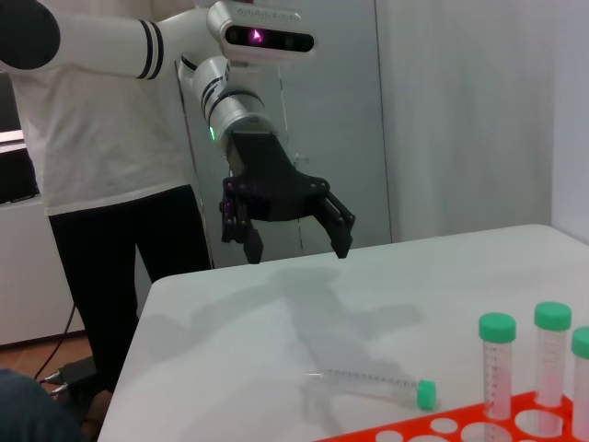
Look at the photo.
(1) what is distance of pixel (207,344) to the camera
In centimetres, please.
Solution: ~60.7 centimetres.
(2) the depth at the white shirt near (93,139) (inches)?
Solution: ~44.1 inches.
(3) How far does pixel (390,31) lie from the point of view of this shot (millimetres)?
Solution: ~1647 millimetres.
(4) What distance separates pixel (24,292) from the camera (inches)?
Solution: ~82.7 inches.
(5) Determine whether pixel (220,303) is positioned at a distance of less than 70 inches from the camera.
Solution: Yes.
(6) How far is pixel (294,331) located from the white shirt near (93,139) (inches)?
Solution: ~27.8 inches.
